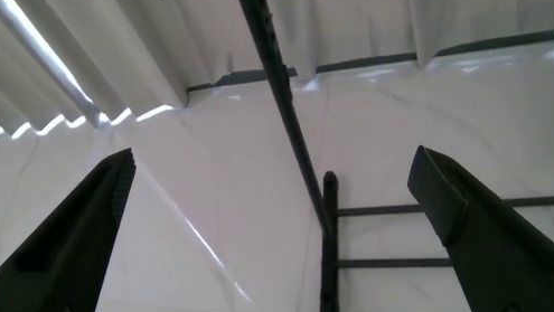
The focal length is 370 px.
Q: From the camera, how far is the surface at x=363, y=150? Round it.
A: Approx. 109 centimeters.
Q: At what distance from the camera does the surface at x=443, y=141 appear? Round it.
A: Approx. 104 centimeters.
Q: Does the surface at x=168, y=110 lie beyond 200 centimeters of the camera? Answer yes or no.
A: No.
Q: camera to the surface at x=127, y=291 distance pls
Round it.
A: Approx. 96 centimeters.
Q: Depth of the surface at x=161, y=7 from the viewer? Round it.
A: Approx. 129 centimeters.
Q: Find the distance between the surface at x=458, y=88 and the camera. Round it.
A: Approx. 115 centimeters.
Q: How far back from the lens is the surface at x=253, y=145? Round it.
A: Approx. 122 centimeters.
